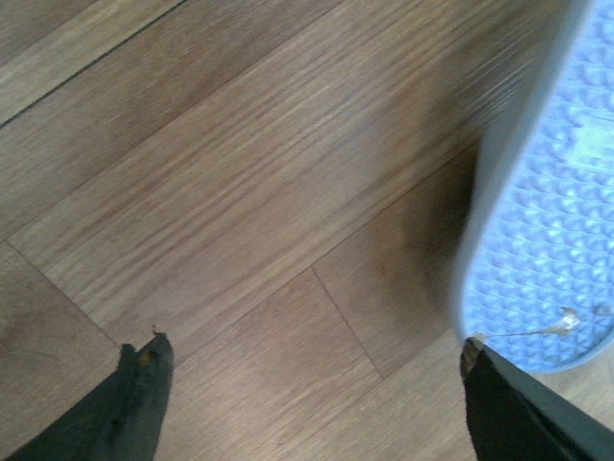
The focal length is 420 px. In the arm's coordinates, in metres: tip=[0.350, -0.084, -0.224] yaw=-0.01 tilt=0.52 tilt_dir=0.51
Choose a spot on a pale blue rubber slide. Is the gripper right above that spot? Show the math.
Pale blue rubber slide: at (533, 288)
Spot straight below the gripper: (180, 241)
Offset right in the image ≈ 0.166 m
Offset up in the image ≈ -0.022 m
Image right, in the arm's axes = (cos(yaw), sin(yaw)) = (cos(-0.01), sin(-0.01)) = (1.000, -0.010)
Image up, in the arm's axes = (-sin(yaw), cos(yaw)) = (0.010, 1.000)
Move = offset right · image right + offset up · image up = 0.166 · (1.000, -0.010) + (-0.022) · (0.010, 1.000) = (0.166, -0.024) m
Target = tip + move = (0.350, -0.084) + (0.166, -0.024) = (0.516, -0.108) m
Distance to move = √(0.166² + (-0.024)²) = 0.168 m
Lined up (within 0.02 m)? 0.168 ≥ 0.02, so no
